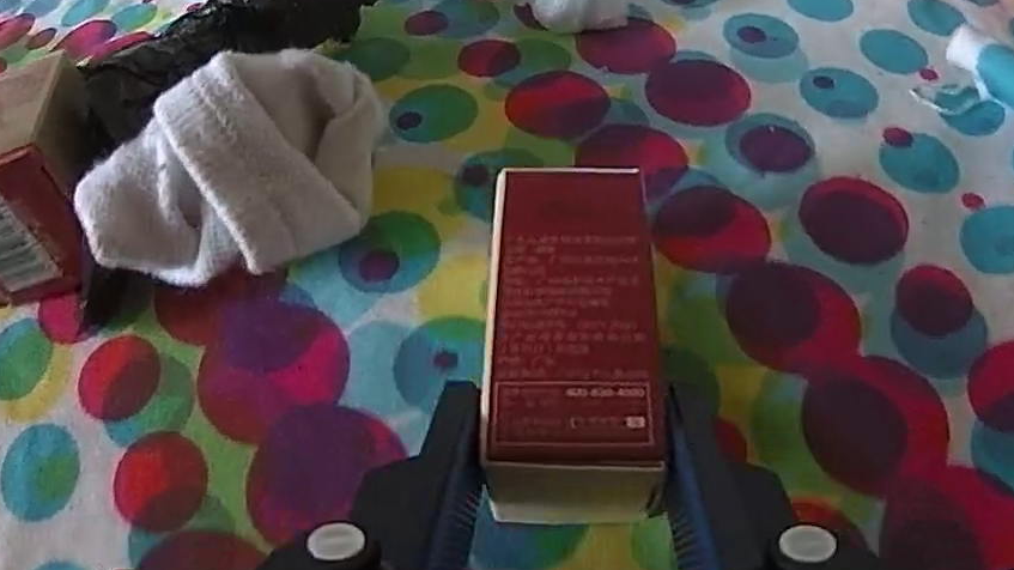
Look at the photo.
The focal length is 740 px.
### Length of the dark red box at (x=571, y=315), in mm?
61 millimeters.

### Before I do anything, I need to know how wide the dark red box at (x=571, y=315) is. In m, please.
0.03 meters.

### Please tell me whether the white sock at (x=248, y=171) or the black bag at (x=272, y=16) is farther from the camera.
The black bag.

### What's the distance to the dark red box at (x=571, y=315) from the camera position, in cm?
11 centimeters.

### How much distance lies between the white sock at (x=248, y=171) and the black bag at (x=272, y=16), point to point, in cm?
6 centimeters.

